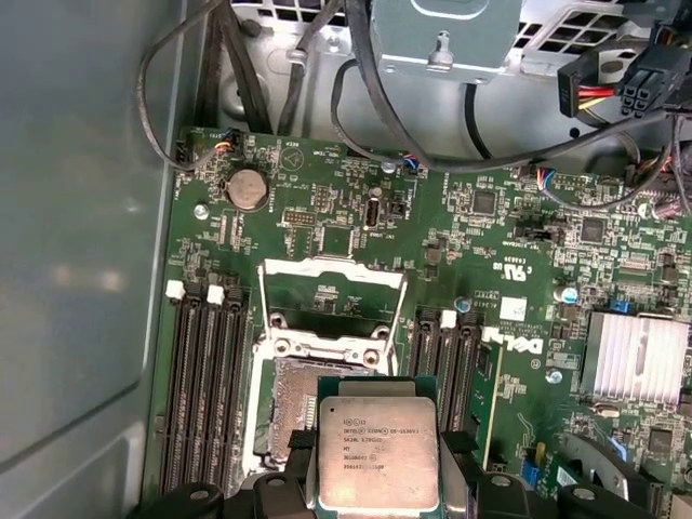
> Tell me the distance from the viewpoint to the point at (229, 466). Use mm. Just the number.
227
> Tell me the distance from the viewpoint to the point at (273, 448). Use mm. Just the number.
224
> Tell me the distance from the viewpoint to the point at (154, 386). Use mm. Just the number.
226
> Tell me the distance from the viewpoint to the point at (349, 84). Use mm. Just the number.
235
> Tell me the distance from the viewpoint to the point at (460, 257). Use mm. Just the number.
223
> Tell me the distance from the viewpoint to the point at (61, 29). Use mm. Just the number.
134
